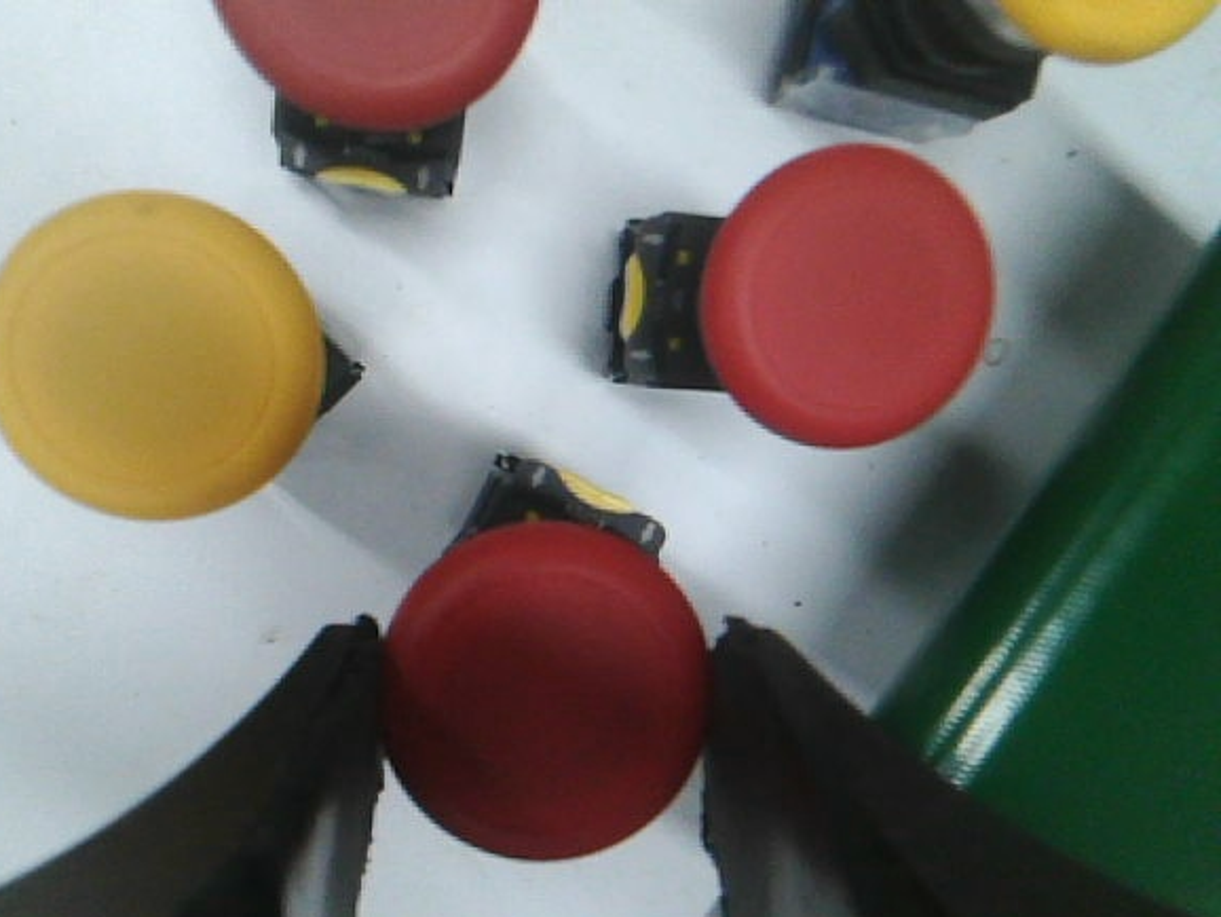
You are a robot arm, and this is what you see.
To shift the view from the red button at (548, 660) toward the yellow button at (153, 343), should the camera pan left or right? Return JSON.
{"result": "left"}

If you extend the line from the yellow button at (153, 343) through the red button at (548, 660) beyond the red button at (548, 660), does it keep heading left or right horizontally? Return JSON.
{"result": "right"}

